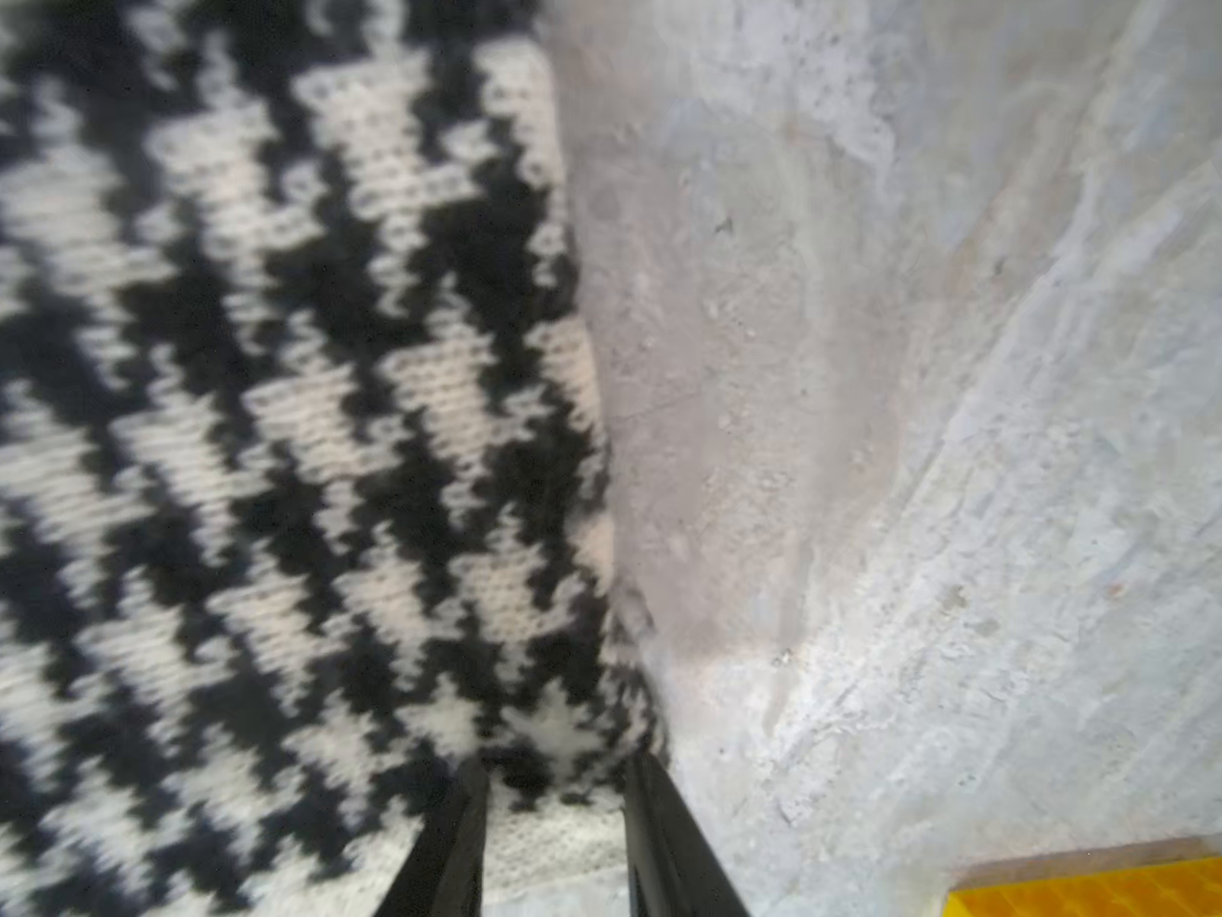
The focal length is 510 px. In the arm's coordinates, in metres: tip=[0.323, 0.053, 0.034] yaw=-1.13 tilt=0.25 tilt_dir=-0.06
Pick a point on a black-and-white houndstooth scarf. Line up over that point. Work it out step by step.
Black-and-white houndstooth scarf: pixel (231, 523)
Spot straight below the gripper: (554, 715)
Error right in the image ~ -0.054 m
Error up in the image ~ 0.045 m
Image right, in the arm's axes = (cos(yaw), sin(yaw)) = (cos(-1.13), sin(-1.13)) = (0.427, -0.904)
Image up, in the arm's axes = (-sin(yaw), cos(yaw)) = (0.904, 0.427)
Move = error right * image right + error up * image up = -0.054 * (0.427, -0.904) + 0.045 * (0.904, 0.427) = (0.018, 0.068) m
New position = tip + move = (0.323, 0.053) + (0.018, 0.068) = (0.341, 0.121) m
Distance to move = sqrt(0.018**2 + 0.068**2) = 0.070 m
Lined up before moving (within 0.02 m)? 0.070 >= 0.02, so no
